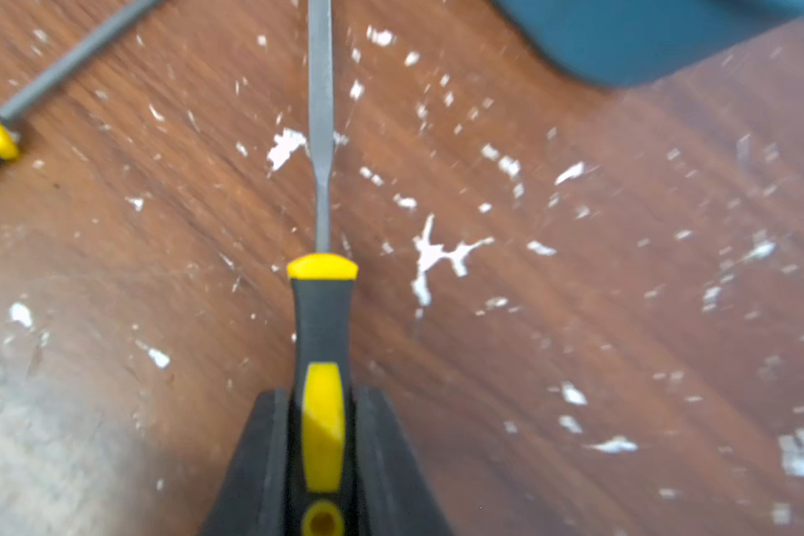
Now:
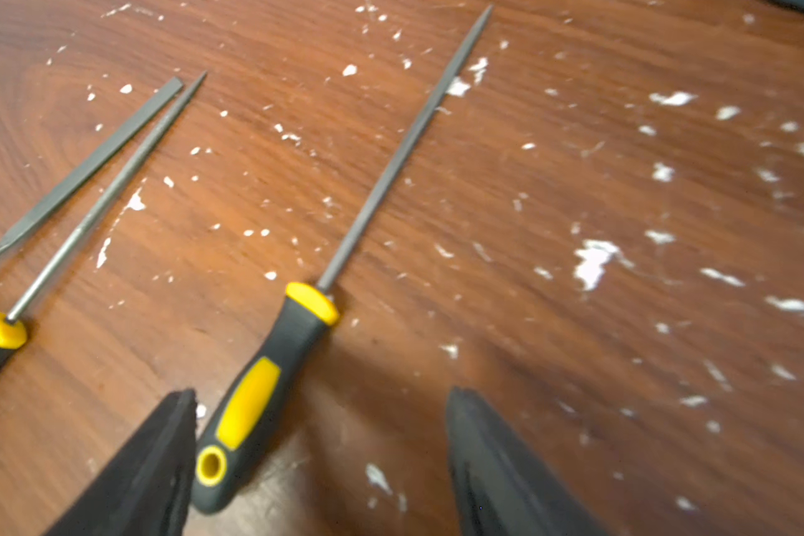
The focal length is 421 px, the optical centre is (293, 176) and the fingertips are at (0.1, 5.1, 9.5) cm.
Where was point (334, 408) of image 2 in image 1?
out of view
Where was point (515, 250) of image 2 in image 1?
[223, 126]
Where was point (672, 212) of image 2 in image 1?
[353, 121]
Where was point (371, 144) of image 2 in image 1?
out of view
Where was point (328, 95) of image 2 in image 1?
out of view
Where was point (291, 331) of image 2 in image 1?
out of view
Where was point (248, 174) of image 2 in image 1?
out of view
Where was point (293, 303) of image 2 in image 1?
out of view
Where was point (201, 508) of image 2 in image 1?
out of view
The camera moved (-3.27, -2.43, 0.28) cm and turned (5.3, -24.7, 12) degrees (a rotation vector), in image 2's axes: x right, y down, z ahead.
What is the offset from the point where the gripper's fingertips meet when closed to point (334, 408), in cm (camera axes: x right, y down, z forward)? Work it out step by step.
Match in image 1: out of view, so can't triangulate
Depth by eye: about 12.2 cm
Right of the camera: about 1.2 cm
Down from the camera: about 6.3 cm
Offset = (right, down, depth) - fingertips = (1.2, 6.3, 12.2) - (0.1, 5.1, 9.5) = (1.1, 1.2, 2.7) cm
Between the fingers? no
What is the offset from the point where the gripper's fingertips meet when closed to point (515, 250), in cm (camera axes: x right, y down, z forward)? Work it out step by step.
Match in image 1: (223, 126)
Lens distortion: small
Without the rotation = (223, 126) rotated by (-5.3, 24.7, -12) degrees = (401, 161)
Shift in x = 401 - 515 = -114 px
Pixels from centre = 401 - 293 = 108 px
Depth = (focal length * move right - pixels from centre * move ahead) / shift = (421 * (-3.27) - 108 * 0.28) / (-114) = (-1376.67 - 30.24) / (-114) = -1406.91 / (-114) = 12.3 cm
Right of the camera: about 6.4 cm
Down from the camera: about 2.0 cm
Offset = (right, down, depth) - fingertips = (6.4, 2.0, 12.3) - (0.1, 5.1, 9.5) = (6.3, -3.1, 2.8) cm
Between the fingers? no
